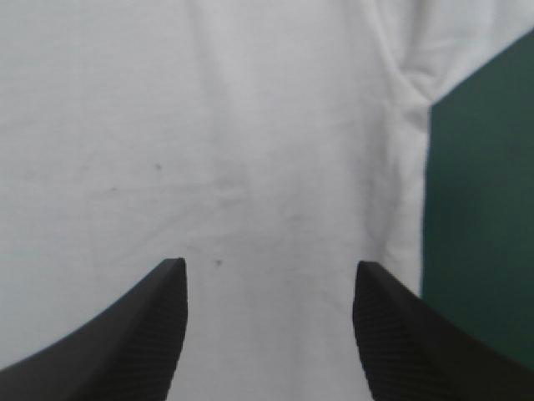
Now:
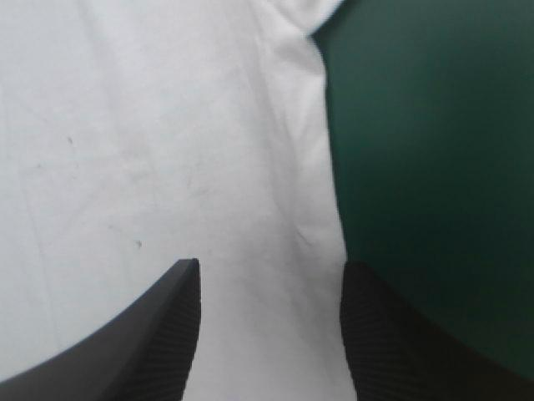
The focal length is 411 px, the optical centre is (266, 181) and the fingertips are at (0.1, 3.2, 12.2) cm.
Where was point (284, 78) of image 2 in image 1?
[404, 134]
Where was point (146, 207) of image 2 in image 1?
[233, 230]
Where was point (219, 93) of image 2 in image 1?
[330, 138]
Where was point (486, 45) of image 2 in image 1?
out of view
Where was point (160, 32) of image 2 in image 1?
[282, 85]
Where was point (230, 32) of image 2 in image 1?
[356, 92]
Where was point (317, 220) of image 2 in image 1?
[405, 243]
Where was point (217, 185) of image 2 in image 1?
[311, 212]
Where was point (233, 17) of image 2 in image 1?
[363, 82]
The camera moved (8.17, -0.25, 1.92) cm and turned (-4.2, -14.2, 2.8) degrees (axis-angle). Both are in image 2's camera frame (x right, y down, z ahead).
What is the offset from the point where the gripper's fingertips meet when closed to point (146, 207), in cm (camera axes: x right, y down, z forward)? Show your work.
Match in image 1: (233, 230)
Lens distortion: small
Corrected for the turn = (233, 230) rotated by (4.2, 14.2, -2.8) degrees = (337, 199)
Shift in x = 337 − 146 = 191 px
Pixels from centre = 337 − 266 = 71 px
Depth = (focal length × move right − pixels from centre × move ahead) / shift = (411 × 8.17 − 71 × 1.92) / 191 = (3357.87 − 136.32) / 191 = 3221.55 / 191 = 16.9 cm
Right of the camera = (x − centre x) × depth / focal length = (146 − 266) × 16.9 / 411 = -4.9 cm
Down from the camera = (y − centre y) × depth / focal length = (207 − 181) × 16.9 / 411 = 1.1 cm
From the fingertips = (right, down, depth) − fingertips = (-4.9, 1.1, 16.9) − (0.1, 3.2, 12.2) = (-5.0, -2.1, 4.7) cm
Would closing now pinch that exact spot? no
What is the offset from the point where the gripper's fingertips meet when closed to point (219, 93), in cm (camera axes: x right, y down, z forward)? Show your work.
Match in image 1: (330, 138)
Lens distortion: small
Corrected for the turn = (330, 138) rotated by (4.2, 14.2, -2.8) degrees = (439, 97)
Shift in x = 439 − 219 = 220 px
Pixels from centre = 439 − 266 = 173 px
Depth = (focal length × move right − pixels from centre × move ahead) / shift = (411 × 8.17 − 173 × 1.92) / 220 = (3357.87 − 332.16) / 220 = 3025.71 / 220 = 13.8 cm
Right of the camera = (x − centre x) × depth / focal length = (219 − 266) × 13.8 / 411 = -1.6 cm
Down from the camera = (y − centre y) × depth / focal length = (93 − 181) × 13.8 / 411 = -3.0 cm
From the fingertips = (right, down, depth) − fingertips = (-1.6, -3.0, 13.8) − (0.1, 3.2, 12.2) = (-1.7, -6.2, 1.6) cm
Would closing now pinch that exact spot? no
